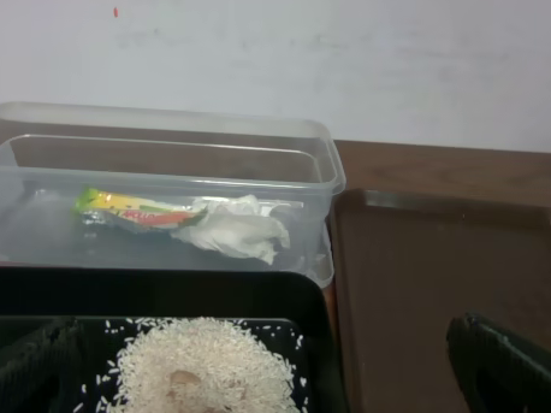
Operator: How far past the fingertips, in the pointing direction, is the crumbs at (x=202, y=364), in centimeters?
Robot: 11.6 cm from the fingertips.
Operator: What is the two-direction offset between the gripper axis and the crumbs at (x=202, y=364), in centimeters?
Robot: Move 4.2 cm to the left and 14.5 cm down.
